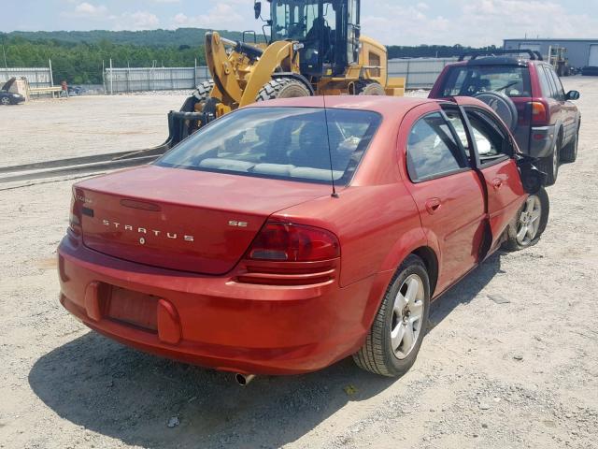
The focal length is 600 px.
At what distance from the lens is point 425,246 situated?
3.51 metres

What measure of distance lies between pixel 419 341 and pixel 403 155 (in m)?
1.12

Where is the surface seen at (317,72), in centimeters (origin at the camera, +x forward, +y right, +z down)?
(1348, 41, -340)

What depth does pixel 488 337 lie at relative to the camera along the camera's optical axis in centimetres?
406

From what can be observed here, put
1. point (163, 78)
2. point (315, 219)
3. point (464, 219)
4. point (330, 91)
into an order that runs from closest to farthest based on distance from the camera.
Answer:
point (315, 219), point (464, 219), point (330, 91), point (163, 78)

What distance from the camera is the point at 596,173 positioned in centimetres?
1009

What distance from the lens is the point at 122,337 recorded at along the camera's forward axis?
9.83 feet

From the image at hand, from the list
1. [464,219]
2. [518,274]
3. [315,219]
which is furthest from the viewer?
[518,274]

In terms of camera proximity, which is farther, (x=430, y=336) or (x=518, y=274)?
(x=518, y=274)

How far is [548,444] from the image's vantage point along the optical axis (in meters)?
2.90

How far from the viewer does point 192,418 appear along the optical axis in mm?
3088

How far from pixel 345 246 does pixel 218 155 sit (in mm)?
1303

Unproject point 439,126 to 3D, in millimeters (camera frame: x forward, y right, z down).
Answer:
(4152, 969, -673)

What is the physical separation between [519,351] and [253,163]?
6.77 ft

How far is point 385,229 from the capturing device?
3127mm

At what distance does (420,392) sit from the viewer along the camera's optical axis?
11.0ft

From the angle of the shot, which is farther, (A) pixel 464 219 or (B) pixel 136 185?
(A) pixel 464 219

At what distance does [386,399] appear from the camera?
10.8 feet

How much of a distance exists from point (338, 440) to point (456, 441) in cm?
57

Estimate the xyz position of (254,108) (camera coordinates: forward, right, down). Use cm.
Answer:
(432, -32, -83)

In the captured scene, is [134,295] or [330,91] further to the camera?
[330,91]

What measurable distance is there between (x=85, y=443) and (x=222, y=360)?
791 mm

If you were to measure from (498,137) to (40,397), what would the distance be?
13.1 ft
